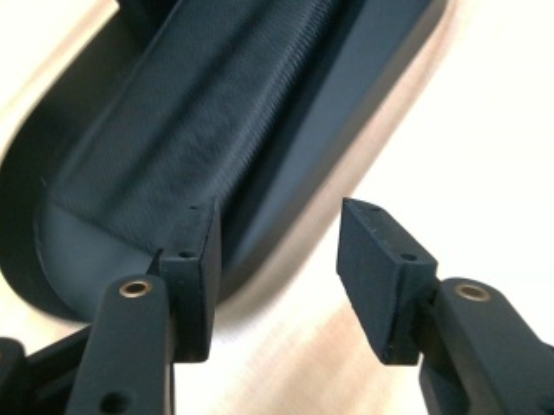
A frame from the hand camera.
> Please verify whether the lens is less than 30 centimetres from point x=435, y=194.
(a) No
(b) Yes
(b)
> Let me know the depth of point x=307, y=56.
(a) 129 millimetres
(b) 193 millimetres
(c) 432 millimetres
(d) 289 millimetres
(b)
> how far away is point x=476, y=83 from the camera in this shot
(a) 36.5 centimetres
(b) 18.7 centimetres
(b)
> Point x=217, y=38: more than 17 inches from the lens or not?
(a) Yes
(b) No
(b)
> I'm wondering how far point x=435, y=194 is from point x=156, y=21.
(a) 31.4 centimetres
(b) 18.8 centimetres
(b)
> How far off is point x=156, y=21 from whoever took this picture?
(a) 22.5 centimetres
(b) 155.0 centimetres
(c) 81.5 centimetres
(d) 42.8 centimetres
(a)
